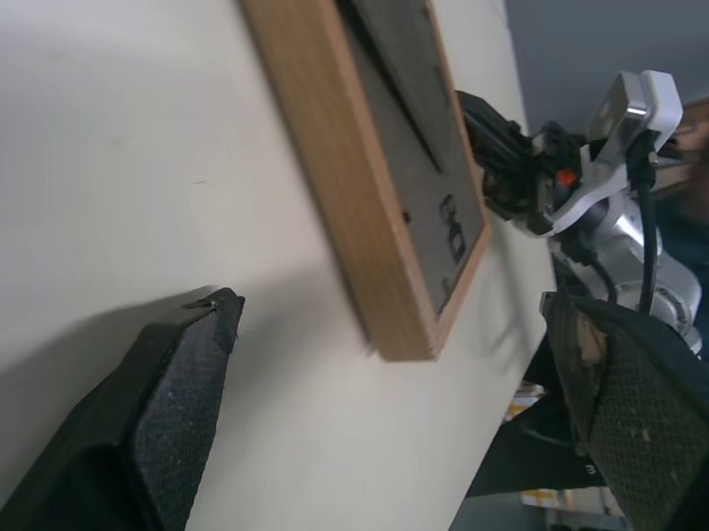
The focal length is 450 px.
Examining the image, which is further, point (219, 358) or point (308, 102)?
point (308, 102)

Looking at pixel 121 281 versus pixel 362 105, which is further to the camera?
pixel 362 105

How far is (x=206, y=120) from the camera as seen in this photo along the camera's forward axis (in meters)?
0.104

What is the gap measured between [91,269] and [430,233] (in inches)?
4.31

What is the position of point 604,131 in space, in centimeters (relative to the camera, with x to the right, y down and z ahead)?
(13.9, -7.5, 24.6)

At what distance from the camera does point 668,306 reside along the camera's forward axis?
299 mm

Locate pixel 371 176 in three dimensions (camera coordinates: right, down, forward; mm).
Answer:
(5, -25, 124)

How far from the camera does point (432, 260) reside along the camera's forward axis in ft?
0.516

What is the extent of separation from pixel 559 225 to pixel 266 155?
0.205 m

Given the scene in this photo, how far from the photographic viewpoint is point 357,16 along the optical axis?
0.124 meters

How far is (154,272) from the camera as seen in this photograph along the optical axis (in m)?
0.090

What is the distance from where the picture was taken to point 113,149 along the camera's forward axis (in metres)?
0.084

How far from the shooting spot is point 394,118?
0.142 meters

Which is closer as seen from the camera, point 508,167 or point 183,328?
point 183,328

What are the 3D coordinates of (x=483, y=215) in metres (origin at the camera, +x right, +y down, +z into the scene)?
(0.069, -0.027, 0.239)

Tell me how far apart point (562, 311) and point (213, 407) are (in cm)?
7.3

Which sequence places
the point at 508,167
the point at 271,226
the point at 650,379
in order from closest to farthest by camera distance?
the point at 650,379
the point at 271,226
the point at 508,167

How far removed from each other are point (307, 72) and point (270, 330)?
0.068 metres

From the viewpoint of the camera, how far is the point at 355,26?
0.124 metres

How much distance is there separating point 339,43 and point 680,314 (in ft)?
0.998

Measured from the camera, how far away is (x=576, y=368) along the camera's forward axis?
0.087 m

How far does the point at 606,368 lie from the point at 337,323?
0.083 metres

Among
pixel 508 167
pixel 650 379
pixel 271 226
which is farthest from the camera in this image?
pixel 508 167
